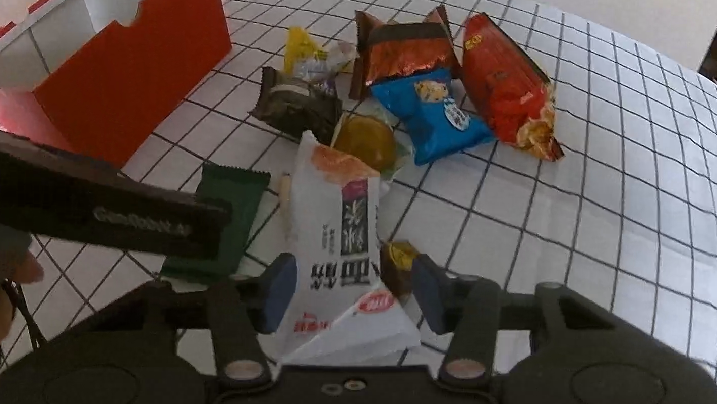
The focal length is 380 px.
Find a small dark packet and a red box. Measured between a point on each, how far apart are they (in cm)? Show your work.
Small dark packet: pixel (295, 106), depth ≈ 24.6 cm
Red box: pixel (102, 58), depth ≈ 21.8 cm
Difference across the image ≈ 14.9 cm
Depth difference = 24.6 - 21.8 = 2.8 cm
Distance = sqrt(difference across the image^2 + depth difference^2) = sqrt(14.9^2 + 2.8^2) = 15.2 cm
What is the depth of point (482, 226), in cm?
22.7
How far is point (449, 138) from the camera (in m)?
0.24
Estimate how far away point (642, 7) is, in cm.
77.7
